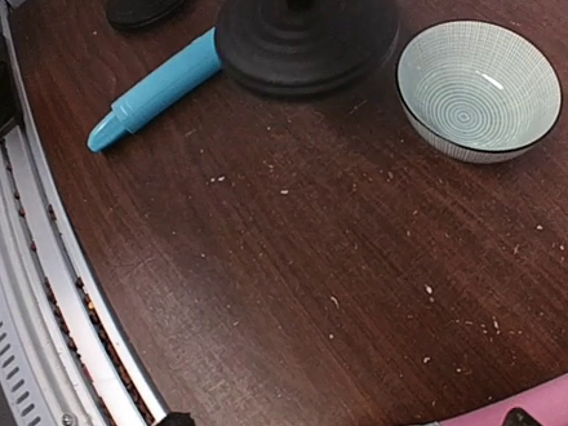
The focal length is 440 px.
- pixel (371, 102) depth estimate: 12.8 in
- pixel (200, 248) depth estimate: 12.1 in
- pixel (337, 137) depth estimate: 12.6 in
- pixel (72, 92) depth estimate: 15.9 in
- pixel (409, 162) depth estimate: 11.8 in
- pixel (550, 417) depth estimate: 7.6 in
